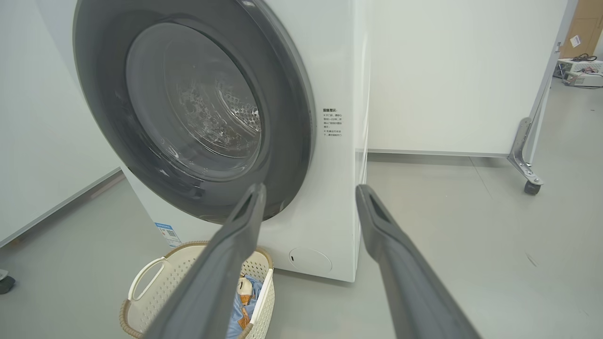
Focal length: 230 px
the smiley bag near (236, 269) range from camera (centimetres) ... Smiley bag not found
pixel of the washing machine ... (336, 198)
